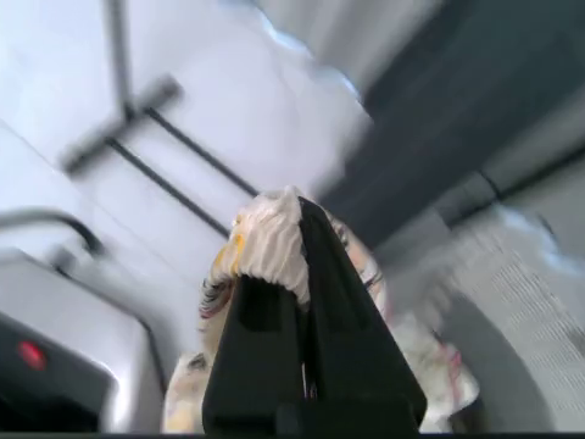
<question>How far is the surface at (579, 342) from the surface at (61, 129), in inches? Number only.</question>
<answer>46.8</answer>
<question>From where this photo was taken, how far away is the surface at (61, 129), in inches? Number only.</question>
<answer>38.2</answer>
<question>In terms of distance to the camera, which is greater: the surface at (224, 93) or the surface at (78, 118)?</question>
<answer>surface at (224, 93)</answer>
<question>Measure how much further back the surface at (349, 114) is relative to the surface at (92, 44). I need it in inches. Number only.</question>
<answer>8.3</answer>
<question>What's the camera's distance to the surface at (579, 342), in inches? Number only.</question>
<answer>27.1</answer>
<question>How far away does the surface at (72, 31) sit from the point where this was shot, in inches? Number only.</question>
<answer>43.4</answer>
